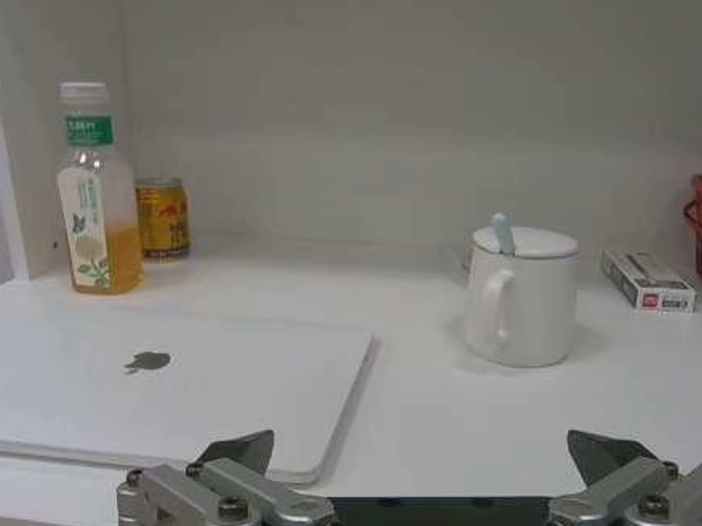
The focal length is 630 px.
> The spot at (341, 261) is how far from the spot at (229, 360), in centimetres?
30.8 centimetres.
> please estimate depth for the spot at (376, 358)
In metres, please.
0.505 metres.
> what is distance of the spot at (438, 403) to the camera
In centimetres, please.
43.6 centimetres.
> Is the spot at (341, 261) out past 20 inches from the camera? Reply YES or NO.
YES.
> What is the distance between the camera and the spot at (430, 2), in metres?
0.741 metres.
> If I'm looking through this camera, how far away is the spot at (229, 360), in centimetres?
47.4 centimetres.
